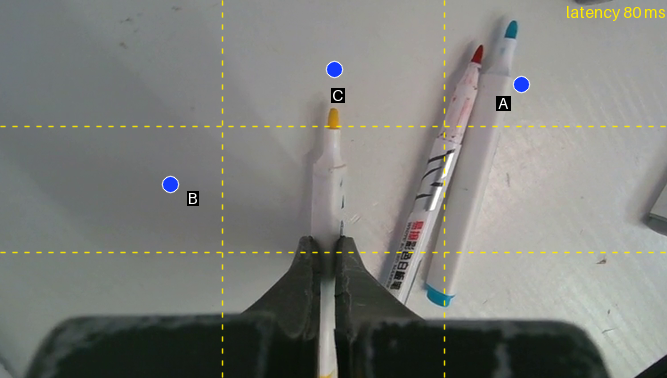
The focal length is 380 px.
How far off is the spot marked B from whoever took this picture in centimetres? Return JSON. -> {"result_cm": 14.2}
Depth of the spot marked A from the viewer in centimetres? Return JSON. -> {"result_cm": 14.7}
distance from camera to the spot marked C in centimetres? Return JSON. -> {"result_cm": 13.9}
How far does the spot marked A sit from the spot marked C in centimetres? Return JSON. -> {"result_cm": 7.3}
